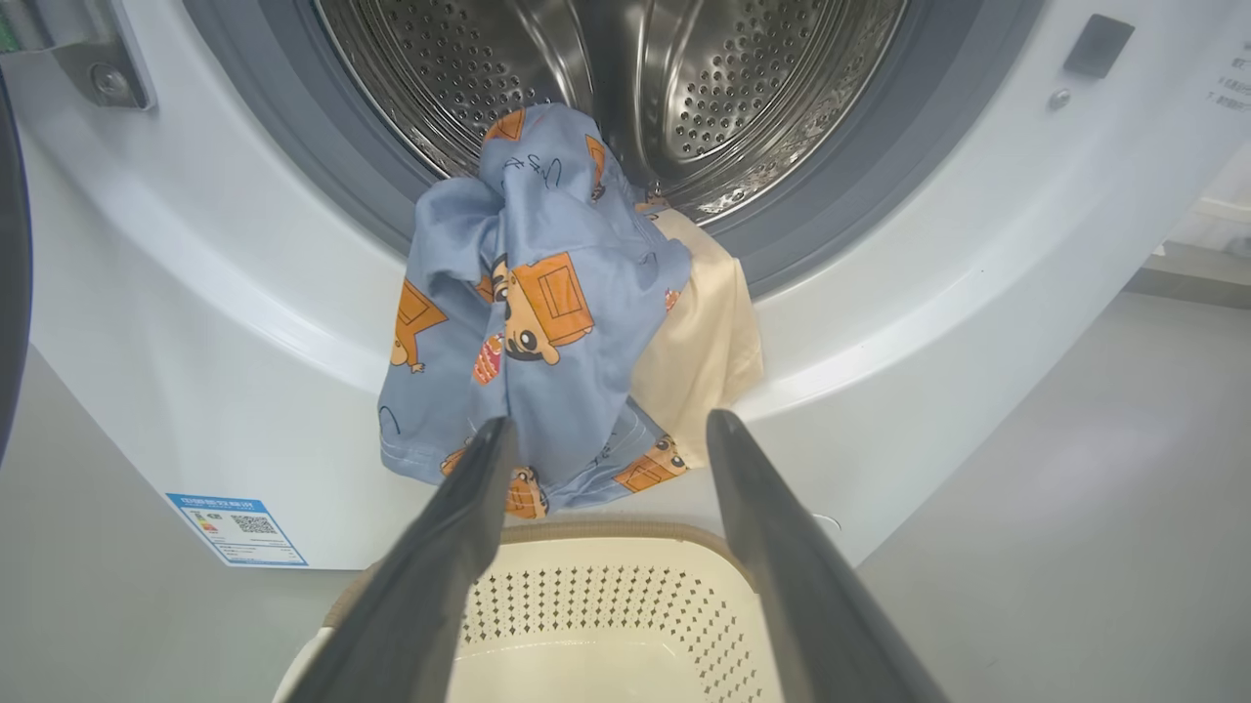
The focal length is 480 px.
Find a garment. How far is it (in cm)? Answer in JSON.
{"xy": [544, 274], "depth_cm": 18.9}
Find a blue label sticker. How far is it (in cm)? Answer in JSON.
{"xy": [232, 520], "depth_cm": 33.6}
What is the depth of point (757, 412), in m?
0.29
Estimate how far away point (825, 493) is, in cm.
34.6
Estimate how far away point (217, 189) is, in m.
0.19
